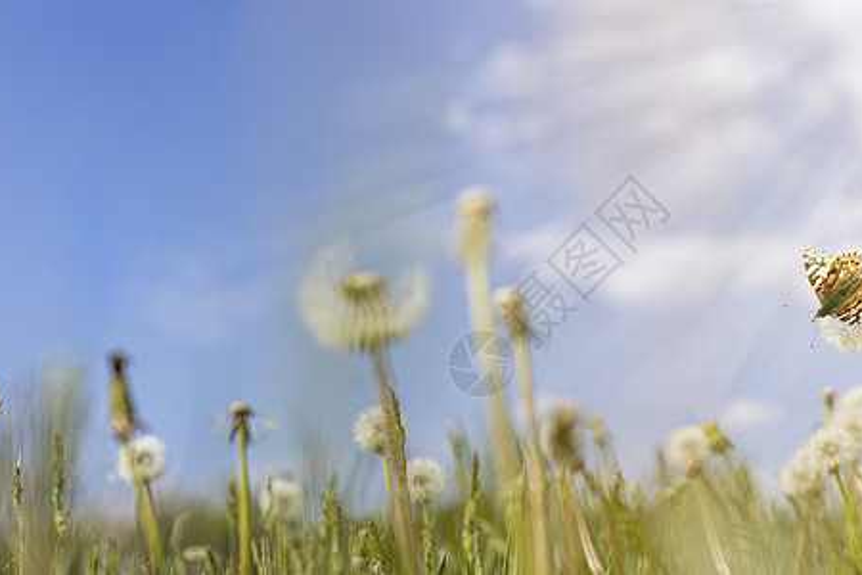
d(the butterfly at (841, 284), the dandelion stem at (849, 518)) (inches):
9.1
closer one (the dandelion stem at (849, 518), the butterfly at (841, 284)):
butterfly
